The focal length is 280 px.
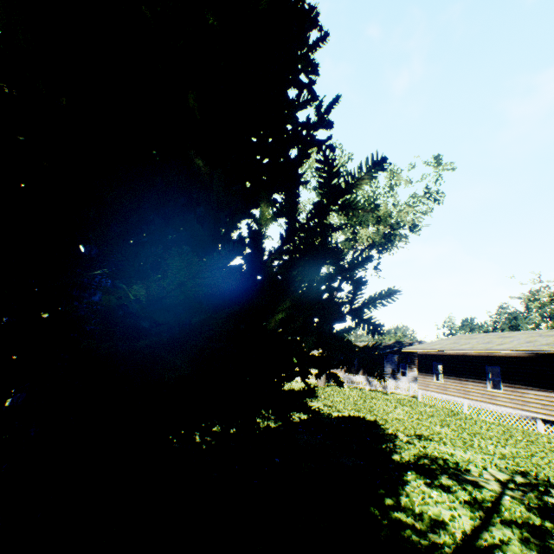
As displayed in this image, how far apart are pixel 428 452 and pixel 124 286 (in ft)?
34.0

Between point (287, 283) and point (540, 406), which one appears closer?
point (287, 283)

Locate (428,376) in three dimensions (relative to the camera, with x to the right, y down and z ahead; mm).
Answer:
(13232, 8758, 24266)

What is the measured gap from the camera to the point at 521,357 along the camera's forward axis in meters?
17.1

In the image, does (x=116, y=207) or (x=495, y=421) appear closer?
(x=116, y=207)

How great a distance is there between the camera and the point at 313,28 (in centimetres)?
329

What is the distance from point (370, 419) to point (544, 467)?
574cm

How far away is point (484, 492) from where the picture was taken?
611 centimetres

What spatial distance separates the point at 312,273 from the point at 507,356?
899 inches

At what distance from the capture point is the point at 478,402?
19.2m

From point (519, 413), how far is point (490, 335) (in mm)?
8261

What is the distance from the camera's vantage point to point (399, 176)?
79.2 feet

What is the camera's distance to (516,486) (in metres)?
6.80

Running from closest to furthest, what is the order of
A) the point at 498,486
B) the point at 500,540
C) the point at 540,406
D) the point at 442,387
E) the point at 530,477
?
the point at 500,540, the point at 498,486, the point at 530,477, the point at 540,406, the point at 442,387

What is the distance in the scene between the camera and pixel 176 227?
2.61 m

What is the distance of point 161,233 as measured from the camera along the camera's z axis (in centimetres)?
276

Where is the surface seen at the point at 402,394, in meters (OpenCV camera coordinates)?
(14.10, 13.13, 31.02)

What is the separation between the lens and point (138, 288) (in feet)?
4.79

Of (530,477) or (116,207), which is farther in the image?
(530,477)

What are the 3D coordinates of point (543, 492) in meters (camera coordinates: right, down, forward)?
(6.34, 5.15, 6.60)

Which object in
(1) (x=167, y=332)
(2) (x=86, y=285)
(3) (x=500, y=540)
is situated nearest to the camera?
(1) (x=167, y=332)

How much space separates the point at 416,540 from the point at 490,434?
12.3 metres

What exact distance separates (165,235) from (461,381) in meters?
25.0
